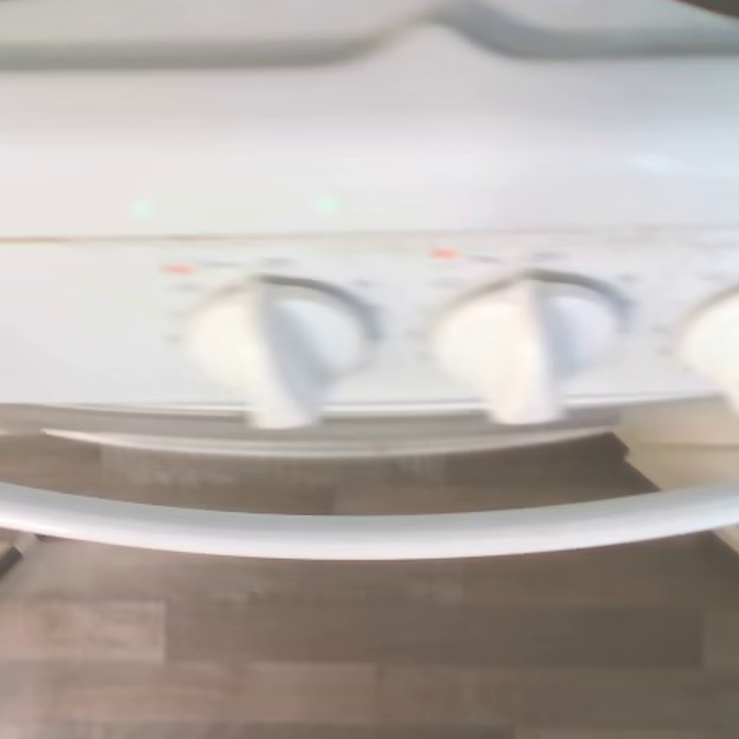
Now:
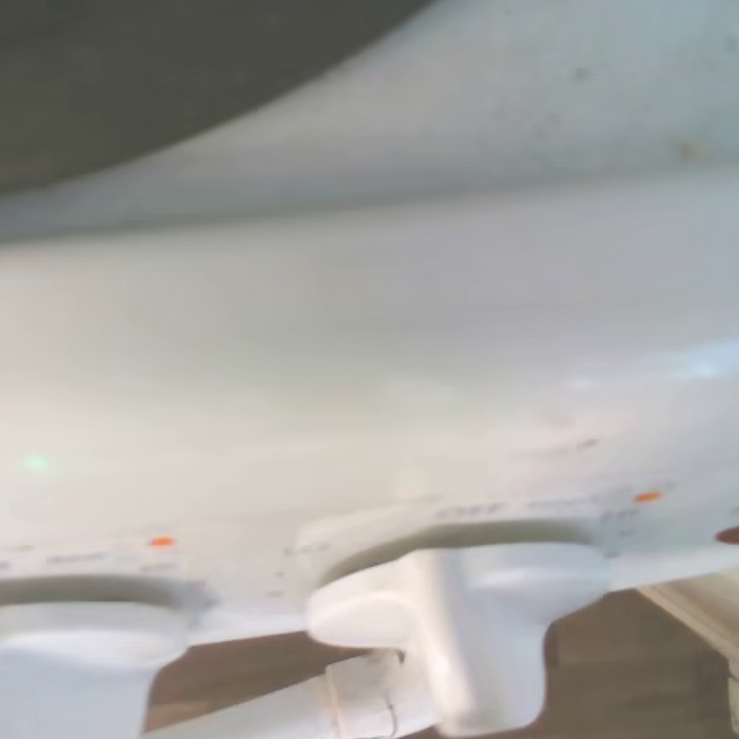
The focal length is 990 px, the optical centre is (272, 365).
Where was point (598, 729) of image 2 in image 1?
[737, 735]
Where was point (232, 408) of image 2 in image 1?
out of view
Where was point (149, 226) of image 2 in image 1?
out of view
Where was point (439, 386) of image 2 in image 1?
out of view
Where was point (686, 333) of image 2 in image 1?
out of view
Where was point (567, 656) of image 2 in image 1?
[713, 663]
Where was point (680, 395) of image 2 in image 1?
out of view
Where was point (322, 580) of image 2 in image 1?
out of view
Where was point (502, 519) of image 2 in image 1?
out of view
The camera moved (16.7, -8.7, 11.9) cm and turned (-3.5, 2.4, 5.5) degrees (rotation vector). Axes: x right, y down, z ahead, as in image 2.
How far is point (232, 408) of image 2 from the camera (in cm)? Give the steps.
Same point in image 1: out of view, so can't triangulate
Depth: about 11.1 cm
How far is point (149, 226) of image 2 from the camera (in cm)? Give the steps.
Same point in image 1: out of view, so can't triangulate
Depth: about 11.2 cm
